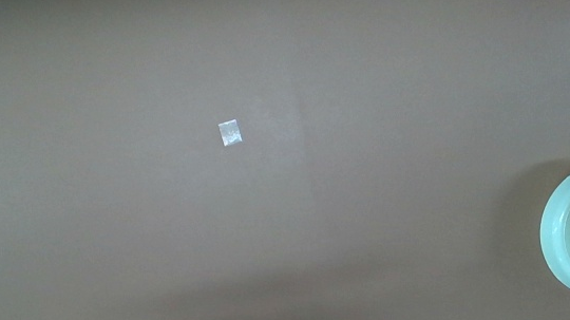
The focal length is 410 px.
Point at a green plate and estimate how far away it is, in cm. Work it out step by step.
Position in the image: (567, 230)
Endpoints: (563, 180), (563, 283)
Size in pixels = 283 - 180 = 103 px
True size ~ 13.5 cm
Depth = focal length * true size / size in pixels = 410 * 13.5 / 103 = 53.7 cm
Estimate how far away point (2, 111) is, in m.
0.531
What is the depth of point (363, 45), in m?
0.520
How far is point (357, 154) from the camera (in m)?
0.528
